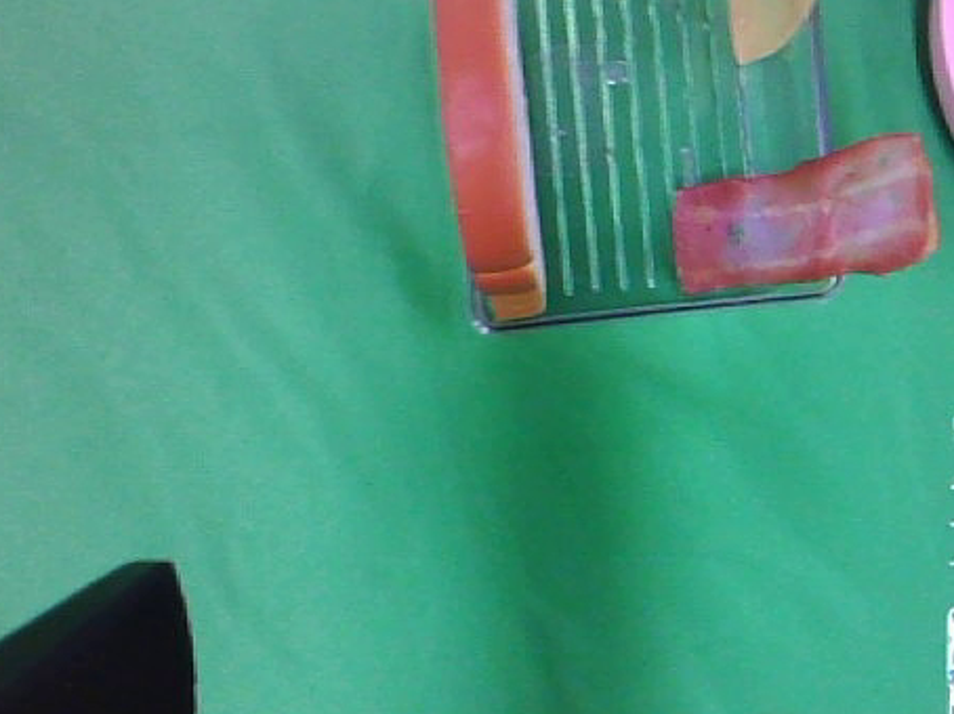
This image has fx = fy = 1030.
(1) Tell me the distance from the camera to the bacon at pixel (854, 211).
Solution: 349 millimeters
(2) The bacon at pixel (854, 211) — how wide is it in reality?
Solution: 41 millimeters
